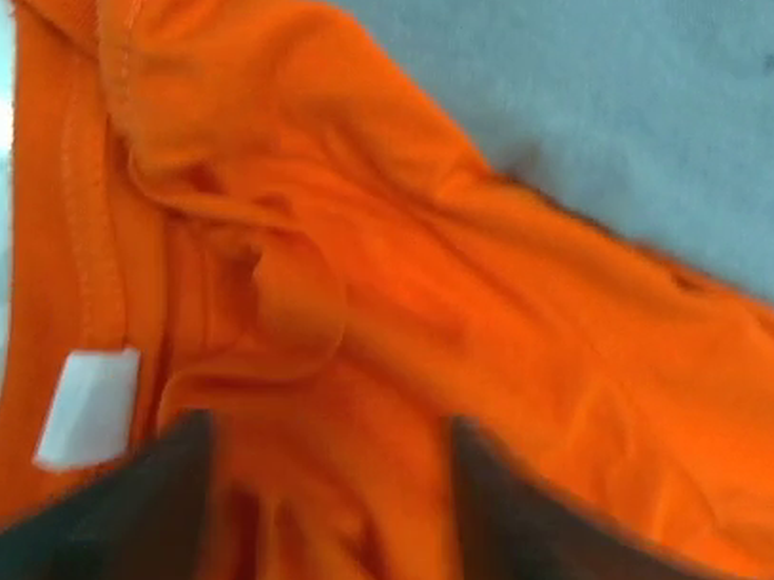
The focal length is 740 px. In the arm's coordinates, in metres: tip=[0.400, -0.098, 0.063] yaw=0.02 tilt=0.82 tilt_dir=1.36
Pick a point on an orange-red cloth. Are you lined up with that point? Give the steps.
Orange-red cloth: pixel (250, 208)
Spot straight below the gripper: (296, 397)
Offset right in the image ≈ -0.012 m
Offset up in the image ≈ 0.046 m
Image right, in the arm's axes = (cos(yaw), sin(yaw)) = (cos(0.02), sin(0.02)) = (1.000, 0.020)
Image up, in the arm's axes = (-sin(yaw), cos(yaw)) = (-0.020, 1.000)
Move = offset right × image right + offset up × image up = -0.012 × (1.000, 0.020) + 0.046 × (-0.020, 1.000) = (-0.013, 0.046) m
Target = tip + move = (0.400, -0.098) + (-0.013, 0.046) = (0.387, -0.052) m
Length of the move = √((-0.013)² + 0.046²) = 0.048 m
Lined up (within 0.02 m)? 0.048 ≥ 0.02, so no
